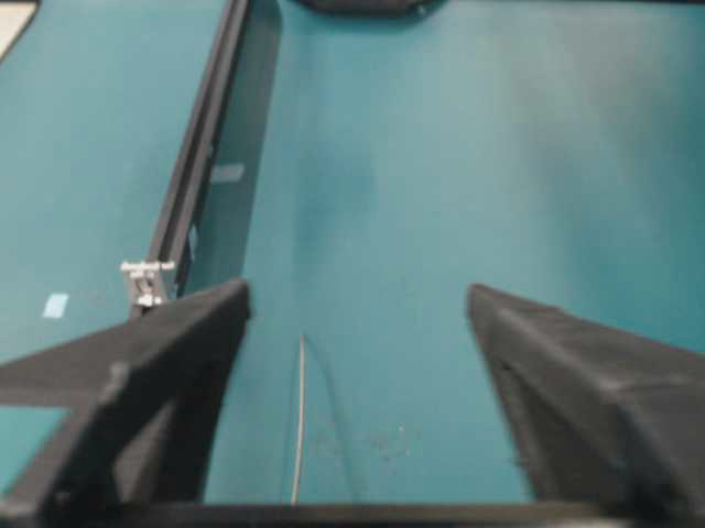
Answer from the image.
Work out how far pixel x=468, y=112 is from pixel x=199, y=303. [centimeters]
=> approx. 47.4 cm
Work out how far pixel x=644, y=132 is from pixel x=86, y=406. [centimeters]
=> approx. 54.6 cm
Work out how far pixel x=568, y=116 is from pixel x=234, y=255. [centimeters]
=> approx. 29.2 cm
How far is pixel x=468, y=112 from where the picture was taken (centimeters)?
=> approx. 56.6 cm
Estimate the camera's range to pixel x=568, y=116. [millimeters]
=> approx. 562 mm
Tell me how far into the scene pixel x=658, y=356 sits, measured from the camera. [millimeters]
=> approx. 96 mm
